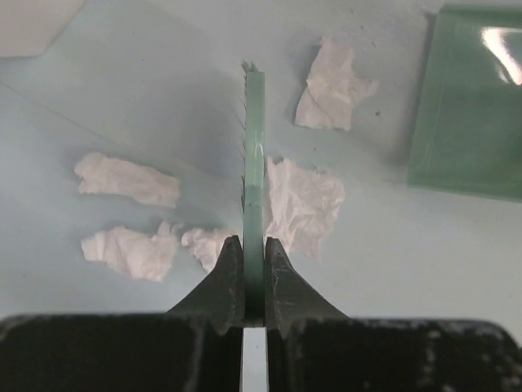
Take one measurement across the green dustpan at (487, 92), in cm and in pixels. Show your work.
True size ≈ 15.3 cm
Edge pixels: (484, 195), (490, 7)
Size in pixels = sqrt((490 - 484)^2 + (195 - 7)^2) = 188 px
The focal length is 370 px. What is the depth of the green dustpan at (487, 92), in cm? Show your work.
Distance = focal length * true size / size in pixels = 370 * 15.3 / 188 = 30.1 cm
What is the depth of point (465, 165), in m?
0.320
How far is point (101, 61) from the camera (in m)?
0.322
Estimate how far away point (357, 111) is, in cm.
31.6
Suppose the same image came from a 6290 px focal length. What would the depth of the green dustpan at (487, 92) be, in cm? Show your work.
Distance = focal length * true size / size in pixels = 6290 * 15.3 / 188 = 511.9 cm
